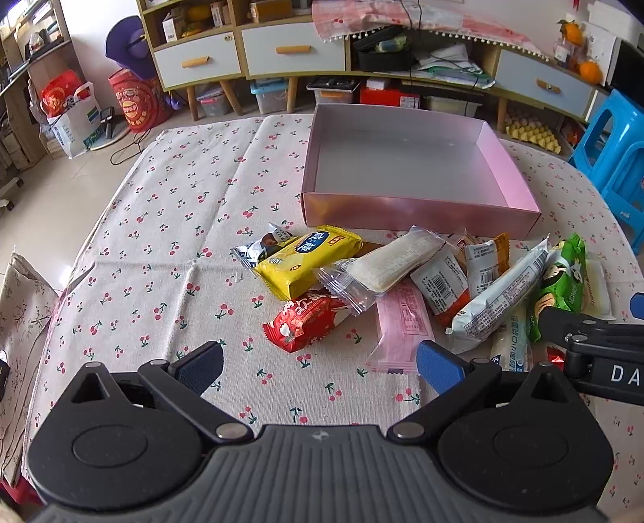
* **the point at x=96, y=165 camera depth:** 108.8cm
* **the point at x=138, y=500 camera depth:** 3.3cm
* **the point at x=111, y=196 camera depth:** 93.4cm
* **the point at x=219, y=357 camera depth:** 13.5cm
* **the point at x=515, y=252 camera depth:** 27.4cm
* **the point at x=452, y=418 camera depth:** 6.3cm
